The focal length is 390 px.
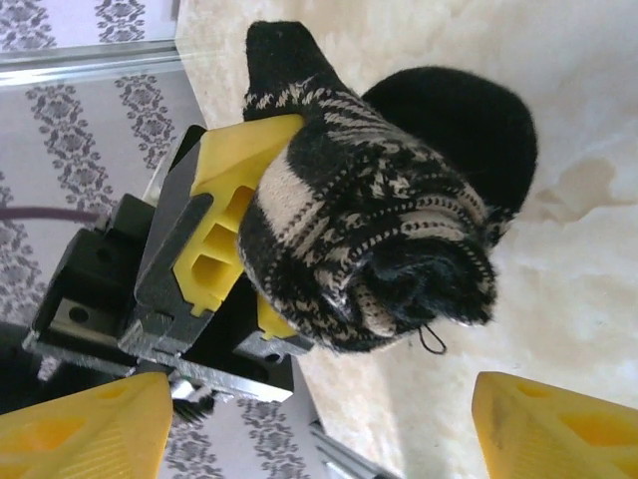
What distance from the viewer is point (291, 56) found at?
0.383 ft

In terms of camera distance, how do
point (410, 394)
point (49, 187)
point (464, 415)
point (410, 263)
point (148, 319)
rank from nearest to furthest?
1. point (410, 263)
2. point (148, 319)
3. point (464, 415)
4. point (410, 394)
5. point (49, 187)

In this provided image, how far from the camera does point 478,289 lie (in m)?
0.073

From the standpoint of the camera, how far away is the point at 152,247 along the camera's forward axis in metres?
0.114

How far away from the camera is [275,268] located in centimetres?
7.7

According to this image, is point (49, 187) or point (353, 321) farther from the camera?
point (49, 187)

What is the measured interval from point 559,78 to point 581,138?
3.0 cm

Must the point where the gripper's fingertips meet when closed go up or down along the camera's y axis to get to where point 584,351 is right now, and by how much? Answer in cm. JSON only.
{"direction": "down", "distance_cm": 2.5}

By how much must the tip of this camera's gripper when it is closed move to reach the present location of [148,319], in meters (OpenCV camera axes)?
(-0.052, -0.013, 0.024)

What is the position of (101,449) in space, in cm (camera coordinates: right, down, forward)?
(-3.4, 3.2, 6.1)

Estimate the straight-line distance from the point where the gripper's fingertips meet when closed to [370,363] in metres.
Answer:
0.362

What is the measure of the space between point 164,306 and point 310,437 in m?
0.695

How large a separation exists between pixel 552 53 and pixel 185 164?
0.569 ft

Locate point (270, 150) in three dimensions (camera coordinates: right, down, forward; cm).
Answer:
(-1.4, -2.7, 11.1)

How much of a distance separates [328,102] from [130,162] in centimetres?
65.9

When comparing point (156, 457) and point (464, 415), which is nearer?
point (156, 457)

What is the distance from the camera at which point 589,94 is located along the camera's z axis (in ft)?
0.571

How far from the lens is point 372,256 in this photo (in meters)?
0.073

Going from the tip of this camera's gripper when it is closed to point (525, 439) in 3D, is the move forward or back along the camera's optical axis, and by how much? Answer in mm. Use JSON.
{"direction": "back", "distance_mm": 18}

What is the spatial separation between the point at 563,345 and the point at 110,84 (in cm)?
75.8

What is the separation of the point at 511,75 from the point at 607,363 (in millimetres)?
161

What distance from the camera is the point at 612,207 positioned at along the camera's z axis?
0.181 meters

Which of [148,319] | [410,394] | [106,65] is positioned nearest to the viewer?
[148,319]

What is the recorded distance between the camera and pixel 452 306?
7.6cm

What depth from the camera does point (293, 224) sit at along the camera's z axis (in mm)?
77

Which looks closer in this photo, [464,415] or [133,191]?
[464,415]

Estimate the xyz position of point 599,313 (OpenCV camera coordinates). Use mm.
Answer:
(146, 36, 202)
